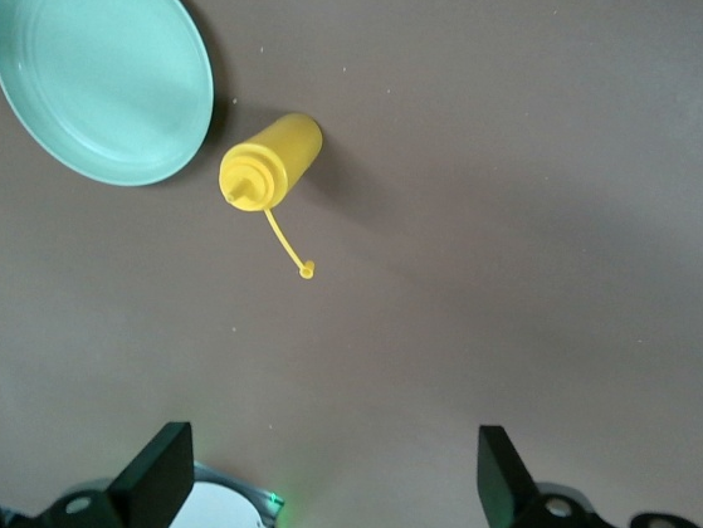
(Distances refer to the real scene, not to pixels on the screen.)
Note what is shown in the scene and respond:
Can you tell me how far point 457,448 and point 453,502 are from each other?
3.92 inches

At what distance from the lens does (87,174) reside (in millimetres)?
475

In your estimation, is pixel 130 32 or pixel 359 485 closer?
pixel 130 32

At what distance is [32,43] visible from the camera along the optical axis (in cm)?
44.2

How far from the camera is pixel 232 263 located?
52.9 centimetres

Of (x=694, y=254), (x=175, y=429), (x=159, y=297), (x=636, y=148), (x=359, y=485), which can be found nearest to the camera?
(x=175, y=429)

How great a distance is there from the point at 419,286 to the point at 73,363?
45.1 cm

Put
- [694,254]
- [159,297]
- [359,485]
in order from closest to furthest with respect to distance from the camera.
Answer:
[694,254]
[159,297]
[359,485]

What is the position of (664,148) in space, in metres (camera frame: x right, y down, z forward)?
(0.277, -0.102, 0.415)

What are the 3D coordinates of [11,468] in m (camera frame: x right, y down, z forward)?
(-0.501, 0.302, 0.738)

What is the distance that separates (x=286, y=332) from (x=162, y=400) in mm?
208

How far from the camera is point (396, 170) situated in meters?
0.457

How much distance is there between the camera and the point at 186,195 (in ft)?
1.641

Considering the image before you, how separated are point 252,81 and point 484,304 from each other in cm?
31.7

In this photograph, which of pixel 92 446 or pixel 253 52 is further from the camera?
pixel 92 446

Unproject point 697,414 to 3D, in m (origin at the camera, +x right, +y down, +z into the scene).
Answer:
(0.393, 0.171, 0.534)

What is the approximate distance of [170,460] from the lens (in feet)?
0.448

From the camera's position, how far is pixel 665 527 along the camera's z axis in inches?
3.63

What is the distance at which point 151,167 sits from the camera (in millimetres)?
472

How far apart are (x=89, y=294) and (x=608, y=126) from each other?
22.57 inches

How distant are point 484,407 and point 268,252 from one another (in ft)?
1.016

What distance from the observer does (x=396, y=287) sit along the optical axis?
513 millimetres

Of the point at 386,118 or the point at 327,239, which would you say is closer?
the point at 386,118
